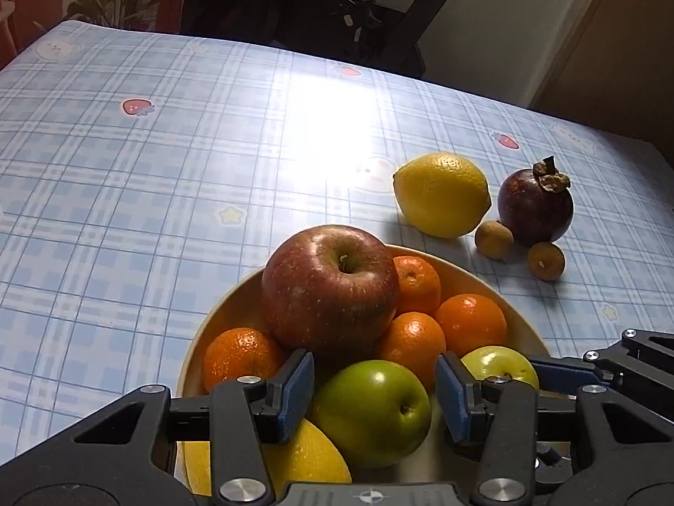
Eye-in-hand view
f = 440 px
### After exchanging the positions of the red apple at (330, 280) and the lemon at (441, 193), would the camera see the lemon as the more distant of the two?
No.

### Held up as a printed transparency and seen from its printed side, which side of the red apple would the lemon be on, right or left?
Right.

### Is it true that the lemon is anywhere but the right half of the image?
No.

### Scanning the photo bottom row first and moving up, which gets encountered later, the lemon or the red apple?
The lemon.

